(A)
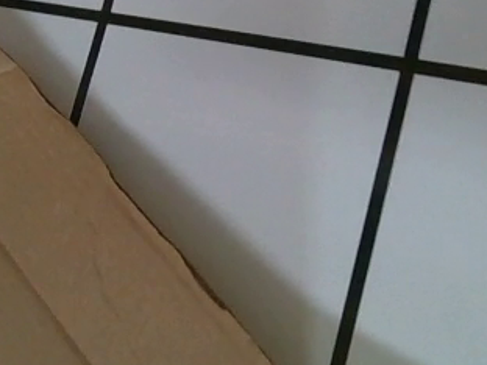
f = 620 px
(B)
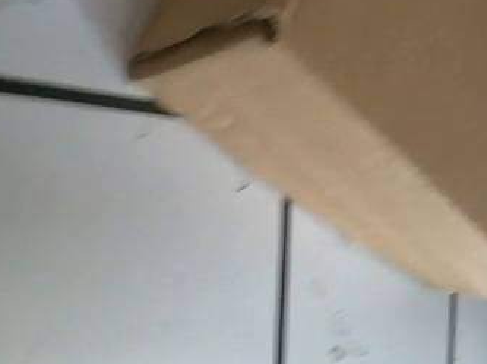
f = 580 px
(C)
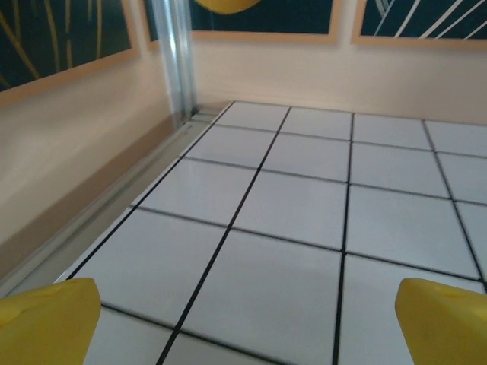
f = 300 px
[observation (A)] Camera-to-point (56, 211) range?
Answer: approx. 19.6 cm
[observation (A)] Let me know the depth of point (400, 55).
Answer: approx. 15.8 cm
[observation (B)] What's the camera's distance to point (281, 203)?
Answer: approx. 17.8 cm
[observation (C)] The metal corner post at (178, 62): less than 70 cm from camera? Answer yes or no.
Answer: yes
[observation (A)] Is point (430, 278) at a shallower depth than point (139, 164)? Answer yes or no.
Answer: yes
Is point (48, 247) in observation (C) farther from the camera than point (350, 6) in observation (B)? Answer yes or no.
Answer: yes
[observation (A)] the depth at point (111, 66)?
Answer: approx. 19.4 cm
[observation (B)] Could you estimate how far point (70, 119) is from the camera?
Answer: approx. 13.4 cm
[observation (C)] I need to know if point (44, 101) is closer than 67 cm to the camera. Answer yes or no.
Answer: yes
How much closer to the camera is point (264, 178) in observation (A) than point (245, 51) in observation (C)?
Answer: 30.7 cm
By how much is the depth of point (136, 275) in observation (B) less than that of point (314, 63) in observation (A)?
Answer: 2.3 cm
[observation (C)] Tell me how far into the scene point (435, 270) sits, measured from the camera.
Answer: approx. 22.8 cm
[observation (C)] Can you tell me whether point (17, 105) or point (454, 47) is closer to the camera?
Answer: point (17, 105)
